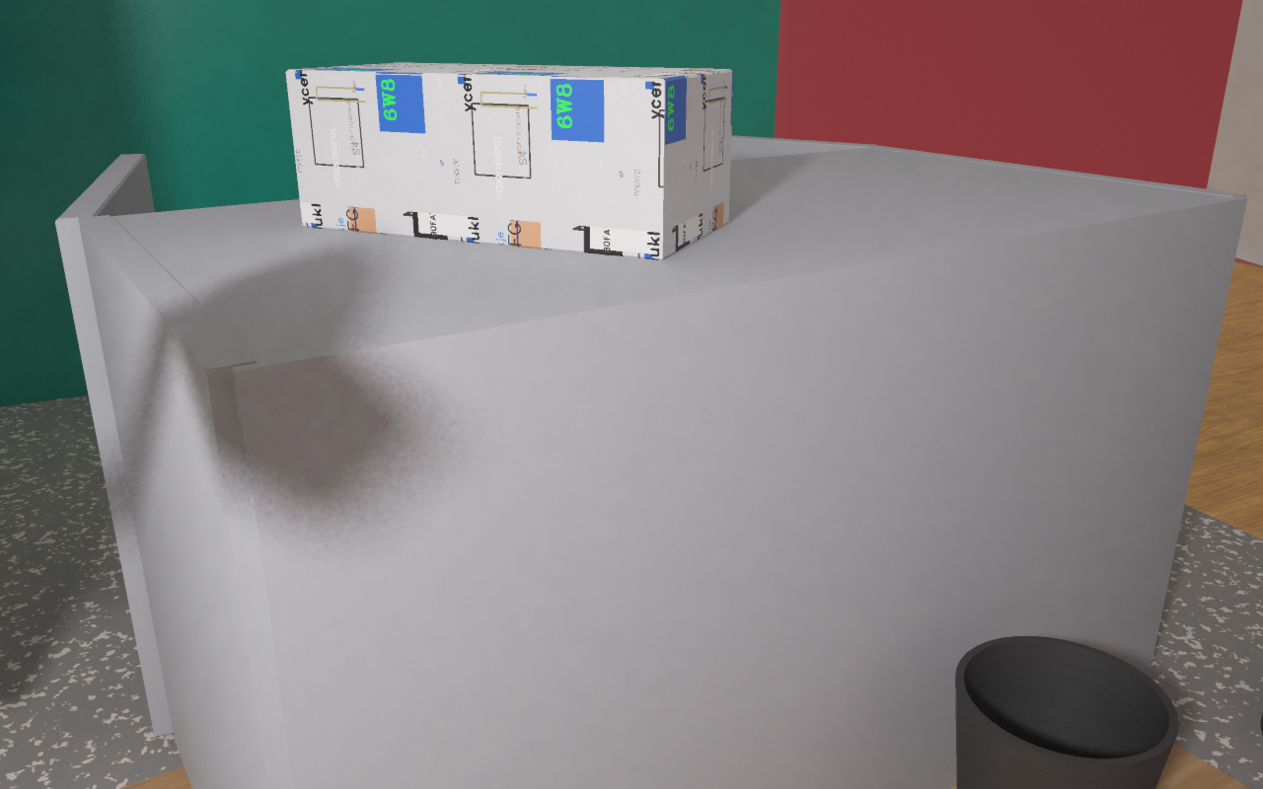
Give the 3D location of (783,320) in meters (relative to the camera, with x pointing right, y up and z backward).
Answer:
(0.047, 0.023, -0.320)

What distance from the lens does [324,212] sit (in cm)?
38.2

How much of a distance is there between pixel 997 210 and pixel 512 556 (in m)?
0.259

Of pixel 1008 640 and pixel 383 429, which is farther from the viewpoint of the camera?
pixel 1008 640

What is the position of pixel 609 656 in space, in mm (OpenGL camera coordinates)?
(-7, -82, -320)

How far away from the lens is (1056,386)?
414 millimetres

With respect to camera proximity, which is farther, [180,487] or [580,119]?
[580,119]

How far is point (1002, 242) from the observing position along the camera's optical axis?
0.368m

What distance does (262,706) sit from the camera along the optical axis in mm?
263

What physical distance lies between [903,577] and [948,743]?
0.104 meters

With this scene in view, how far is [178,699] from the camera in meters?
0.436

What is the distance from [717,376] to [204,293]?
0.497 ft

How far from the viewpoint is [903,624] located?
403 mm

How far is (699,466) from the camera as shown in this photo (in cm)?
31.8

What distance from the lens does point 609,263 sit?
0.332 meters

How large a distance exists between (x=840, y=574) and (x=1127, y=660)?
0.241m

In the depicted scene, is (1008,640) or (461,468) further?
(1008,640)

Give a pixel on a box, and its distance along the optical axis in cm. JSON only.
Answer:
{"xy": [516, 154], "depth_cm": 34.3}
